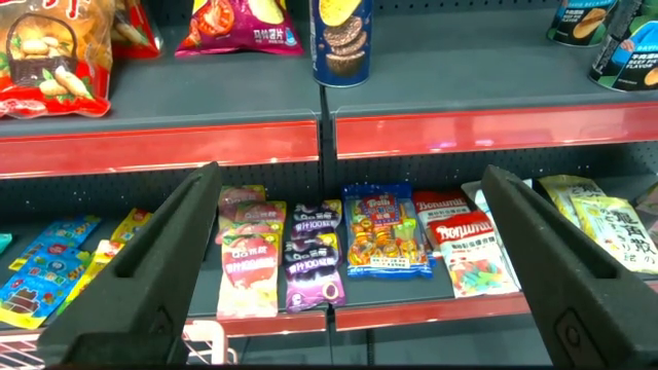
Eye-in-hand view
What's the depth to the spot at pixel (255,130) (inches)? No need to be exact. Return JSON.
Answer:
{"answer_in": 12}
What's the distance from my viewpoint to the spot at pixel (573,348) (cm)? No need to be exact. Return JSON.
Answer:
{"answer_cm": 8}
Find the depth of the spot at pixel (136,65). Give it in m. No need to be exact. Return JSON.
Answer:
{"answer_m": 0.42}
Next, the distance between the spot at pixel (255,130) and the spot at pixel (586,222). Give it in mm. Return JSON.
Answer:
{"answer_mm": 743}
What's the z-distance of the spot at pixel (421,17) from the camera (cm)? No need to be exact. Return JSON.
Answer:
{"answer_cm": 53}
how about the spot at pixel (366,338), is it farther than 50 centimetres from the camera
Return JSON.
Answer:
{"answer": true}
